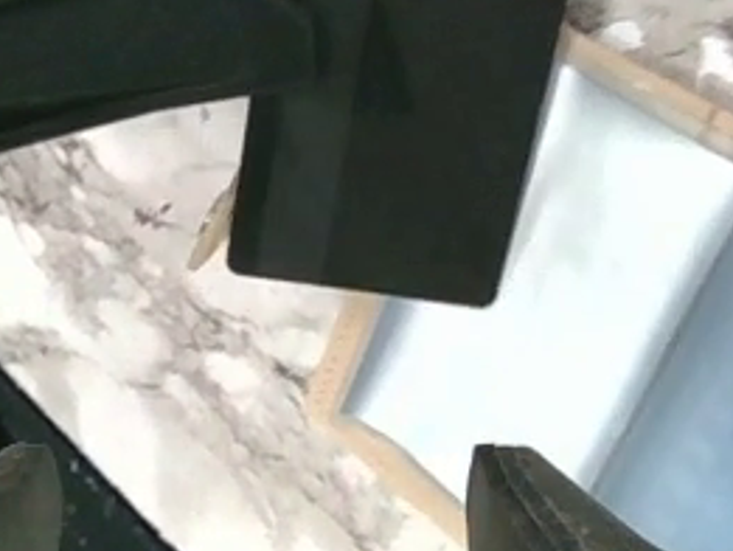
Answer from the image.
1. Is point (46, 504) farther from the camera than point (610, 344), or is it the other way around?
point (610, 344)
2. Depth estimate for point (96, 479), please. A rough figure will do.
0.34 meters
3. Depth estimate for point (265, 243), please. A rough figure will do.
0.23 meters
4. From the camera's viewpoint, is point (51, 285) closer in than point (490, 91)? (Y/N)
N
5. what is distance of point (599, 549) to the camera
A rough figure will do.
0.11 meters
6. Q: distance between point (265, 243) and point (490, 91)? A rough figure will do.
0.05 meters
